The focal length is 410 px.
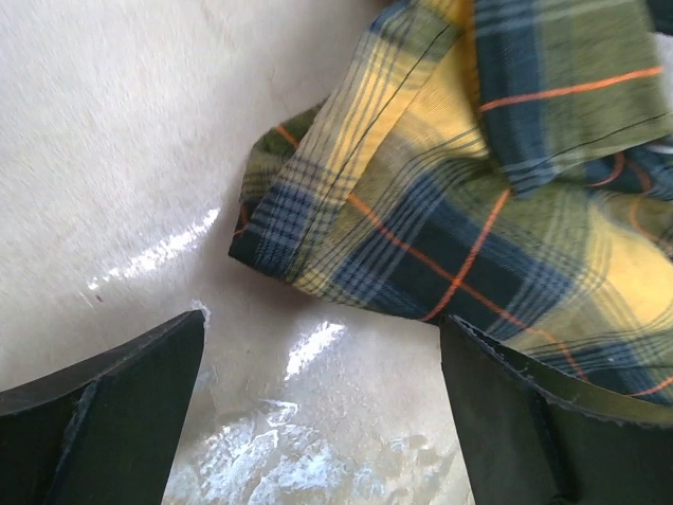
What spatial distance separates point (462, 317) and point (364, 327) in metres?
0.055

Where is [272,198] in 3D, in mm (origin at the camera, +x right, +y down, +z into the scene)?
(-22, -19, 143)

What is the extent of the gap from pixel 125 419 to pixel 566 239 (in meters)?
0.158

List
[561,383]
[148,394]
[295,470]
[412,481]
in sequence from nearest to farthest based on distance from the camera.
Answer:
[561,383], [148,394], [295,470], [412,481]

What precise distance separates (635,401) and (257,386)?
13.8cm

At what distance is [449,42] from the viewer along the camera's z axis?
0.440 feet

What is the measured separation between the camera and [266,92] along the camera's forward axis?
20.4 centimetres

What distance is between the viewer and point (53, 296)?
0.512ft

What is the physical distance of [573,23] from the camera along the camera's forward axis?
121 millimetres

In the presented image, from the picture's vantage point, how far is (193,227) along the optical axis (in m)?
0.182

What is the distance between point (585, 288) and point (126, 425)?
0.533ft

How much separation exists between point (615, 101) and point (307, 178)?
100 mm

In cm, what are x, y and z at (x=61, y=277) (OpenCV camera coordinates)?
(-10.5, 1.0, 15.8)

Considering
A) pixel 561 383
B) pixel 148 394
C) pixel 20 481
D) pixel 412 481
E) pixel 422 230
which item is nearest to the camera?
pixel 20 481

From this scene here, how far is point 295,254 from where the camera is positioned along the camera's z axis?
0.149 m

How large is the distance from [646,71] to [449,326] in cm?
9.7

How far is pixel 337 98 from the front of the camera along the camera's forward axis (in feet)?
0.445

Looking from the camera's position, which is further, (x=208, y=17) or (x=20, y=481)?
(x=208, y=17)

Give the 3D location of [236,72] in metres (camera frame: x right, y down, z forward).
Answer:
(-0.048, -0.086, 0.198)

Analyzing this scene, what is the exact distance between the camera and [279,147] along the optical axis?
0.182m

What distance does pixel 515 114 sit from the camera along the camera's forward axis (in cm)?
13.2

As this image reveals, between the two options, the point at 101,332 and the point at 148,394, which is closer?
the point at 148,394
